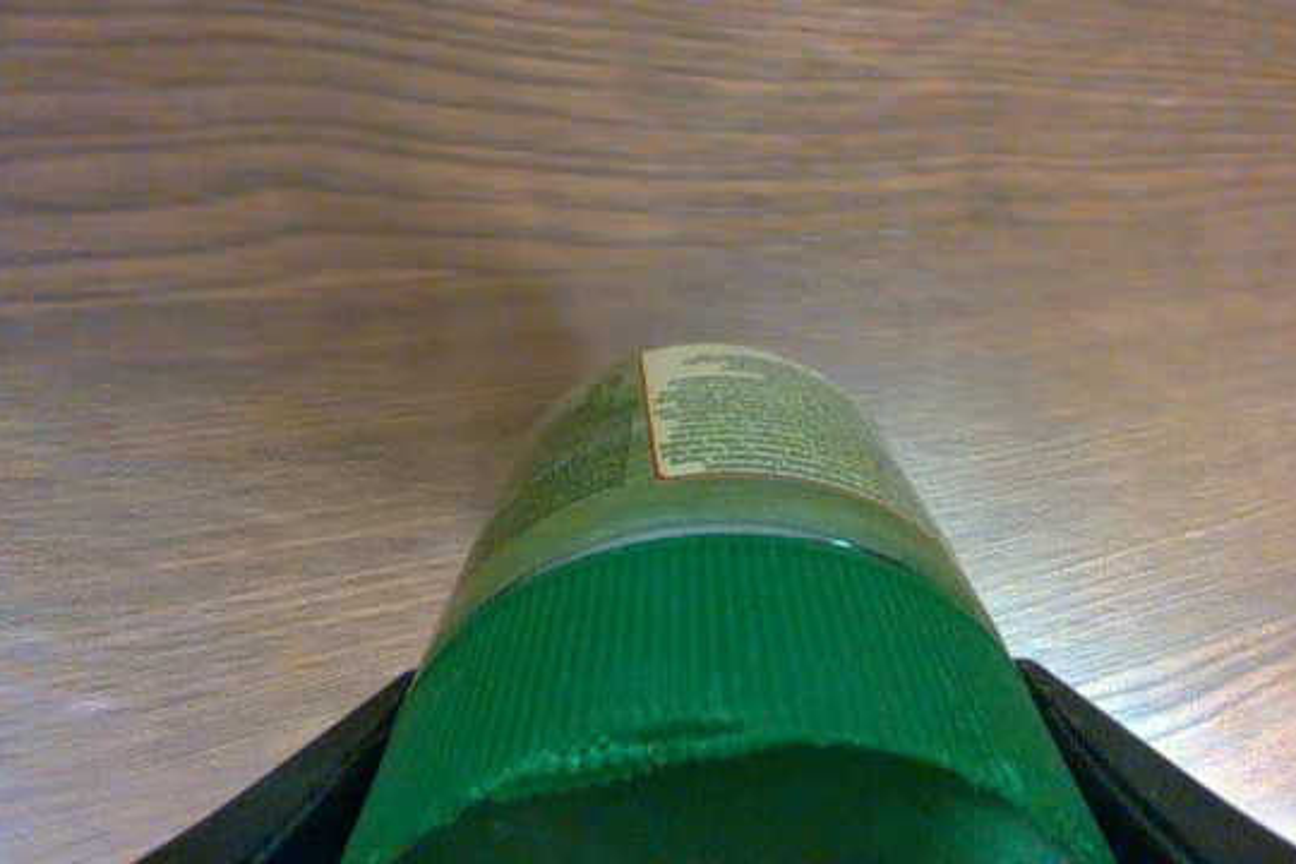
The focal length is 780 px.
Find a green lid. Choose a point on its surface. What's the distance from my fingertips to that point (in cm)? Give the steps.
Where the fingertips would meet: at (720, 708), depth ≈ 9.5 cm
Green lid: at (721, 697), depth ≈ 5.5 cm
Forward = object depth − fingertip depth = 5.5 − 9.5 = -4.0 cm
Right of the fingertips ≈ 0.0 cm
Down from the fingertips ≈ -1.5 cm
Straight-line distance = √(forward² + right² + down²) = √((-4.0)² + 0.0² + (-1.5)²) = 4.3 cm
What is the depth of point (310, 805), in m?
0.06
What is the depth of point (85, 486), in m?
0.13
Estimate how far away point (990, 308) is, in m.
0.21
